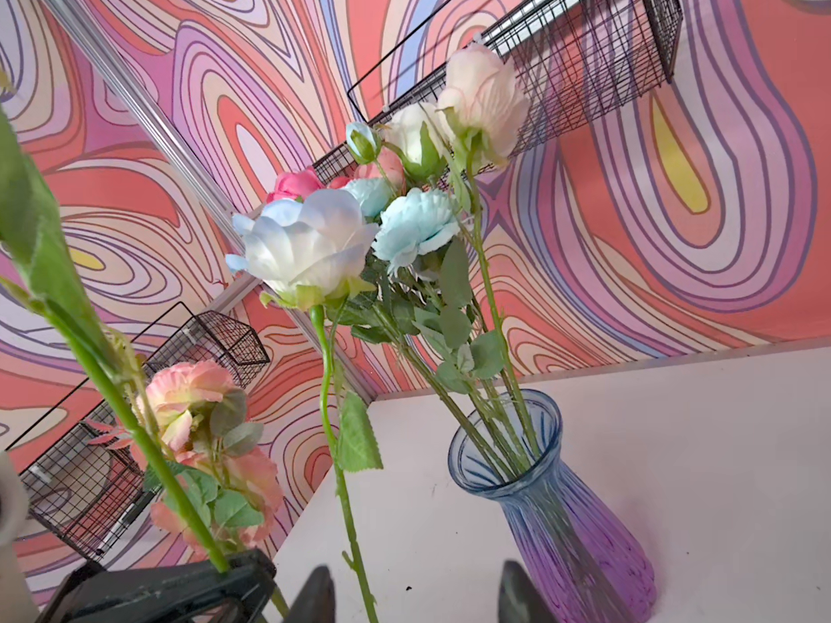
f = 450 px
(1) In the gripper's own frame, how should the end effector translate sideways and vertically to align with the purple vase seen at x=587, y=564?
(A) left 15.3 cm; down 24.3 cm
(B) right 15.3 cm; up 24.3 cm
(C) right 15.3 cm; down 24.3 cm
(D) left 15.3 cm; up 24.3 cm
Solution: C
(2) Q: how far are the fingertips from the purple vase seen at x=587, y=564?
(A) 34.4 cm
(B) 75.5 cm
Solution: A
